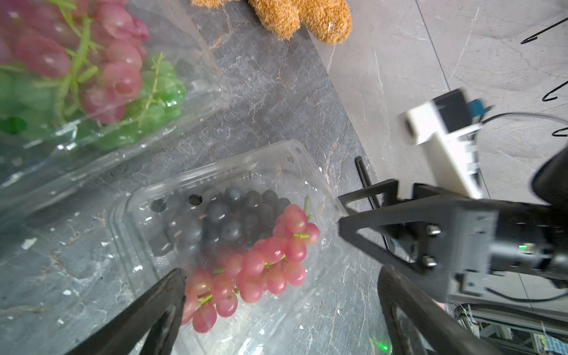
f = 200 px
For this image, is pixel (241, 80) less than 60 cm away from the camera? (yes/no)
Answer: yes
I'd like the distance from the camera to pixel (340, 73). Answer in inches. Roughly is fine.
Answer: 20 in
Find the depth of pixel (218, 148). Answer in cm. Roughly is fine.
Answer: 23 cm
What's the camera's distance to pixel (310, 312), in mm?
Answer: 260 mm
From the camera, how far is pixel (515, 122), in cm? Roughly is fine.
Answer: 37 cm
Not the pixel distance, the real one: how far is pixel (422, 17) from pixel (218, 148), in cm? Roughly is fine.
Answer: 44 cm
